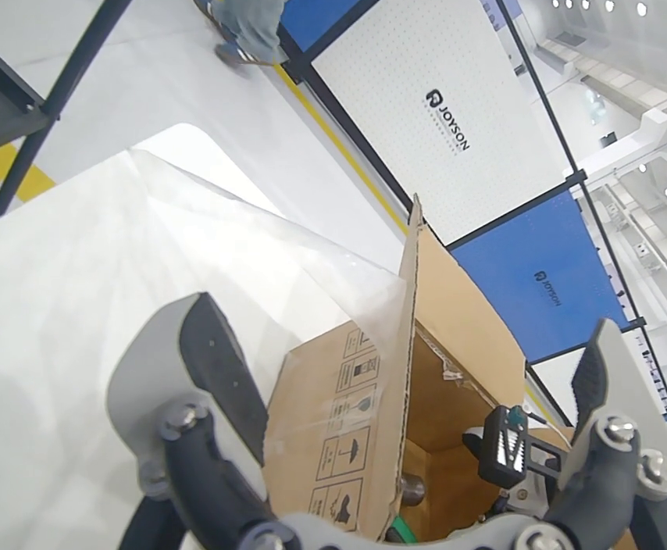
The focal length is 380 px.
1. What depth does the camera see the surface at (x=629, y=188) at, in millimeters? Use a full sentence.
The camera is separated from the surface at (x=629, y=188) by 5454 mm.
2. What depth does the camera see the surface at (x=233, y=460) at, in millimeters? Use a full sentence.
The camera is separated from the surface at (x=233, y=460) by 82 mm.
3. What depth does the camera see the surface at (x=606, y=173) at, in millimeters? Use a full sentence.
The camera is separated from the surface at (x=606, y=173) by 4772 mm.
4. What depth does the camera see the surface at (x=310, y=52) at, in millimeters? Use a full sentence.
The camera is separated from the surface at (x=310, y=52) by 2196 mm.
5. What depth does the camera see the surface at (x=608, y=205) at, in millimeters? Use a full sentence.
The camera is separated from the surface at (x=608, y=205) by 5411 mm.
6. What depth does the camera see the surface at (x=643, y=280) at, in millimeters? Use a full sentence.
The camera is separated from the surface at (x=643, y=280) by 5042 mm.
